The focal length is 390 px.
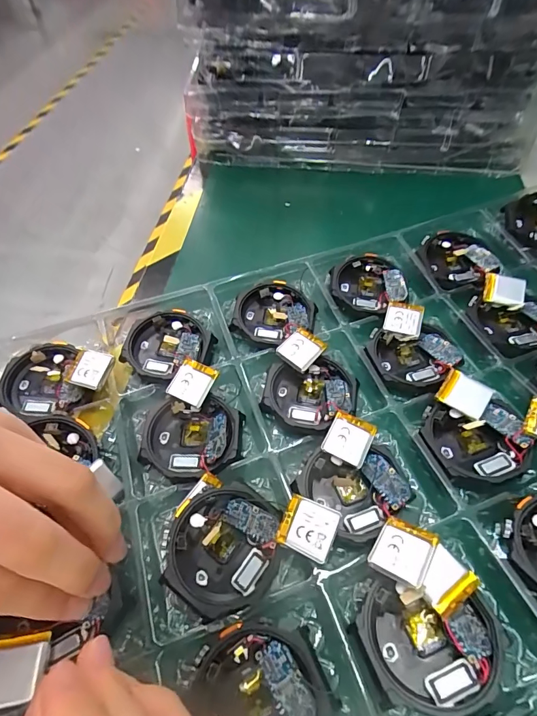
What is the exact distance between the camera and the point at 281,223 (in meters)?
0.42

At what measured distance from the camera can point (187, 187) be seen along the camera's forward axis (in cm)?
160.8

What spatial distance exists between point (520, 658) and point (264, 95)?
15.16 inches

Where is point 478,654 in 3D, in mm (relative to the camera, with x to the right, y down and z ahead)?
(76, 107, 140)

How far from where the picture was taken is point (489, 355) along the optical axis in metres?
0.23

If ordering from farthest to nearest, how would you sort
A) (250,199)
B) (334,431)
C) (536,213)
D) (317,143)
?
(250,199) > (317,143) > (536,213) > (334,431)

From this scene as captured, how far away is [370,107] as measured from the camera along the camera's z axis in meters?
0.32

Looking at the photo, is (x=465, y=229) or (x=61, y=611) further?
(x=465, y=229)

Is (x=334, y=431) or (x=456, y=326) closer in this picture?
(x=334, y=431)

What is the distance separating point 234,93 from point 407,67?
0.14 m

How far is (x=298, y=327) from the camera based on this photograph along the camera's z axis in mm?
239

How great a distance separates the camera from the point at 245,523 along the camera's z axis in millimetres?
176

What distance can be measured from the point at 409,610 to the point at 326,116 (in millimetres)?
345

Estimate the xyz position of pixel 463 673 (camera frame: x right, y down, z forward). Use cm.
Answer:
(7.0, 11.3, 13.9)

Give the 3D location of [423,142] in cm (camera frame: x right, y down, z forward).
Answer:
(13.3, -18.5, 33.4)

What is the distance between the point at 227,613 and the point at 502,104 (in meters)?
0.40

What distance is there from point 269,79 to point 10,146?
7.103 feet

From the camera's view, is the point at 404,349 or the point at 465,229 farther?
the point at 465,229

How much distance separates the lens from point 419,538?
0.522 feet

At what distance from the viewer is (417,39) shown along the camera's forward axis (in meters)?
0.30

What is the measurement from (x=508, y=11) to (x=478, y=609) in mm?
370

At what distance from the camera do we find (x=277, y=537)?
0.17m

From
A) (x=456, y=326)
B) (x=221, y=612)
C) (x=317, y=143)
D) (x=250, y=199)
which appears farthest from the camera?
(x=250, y=199)
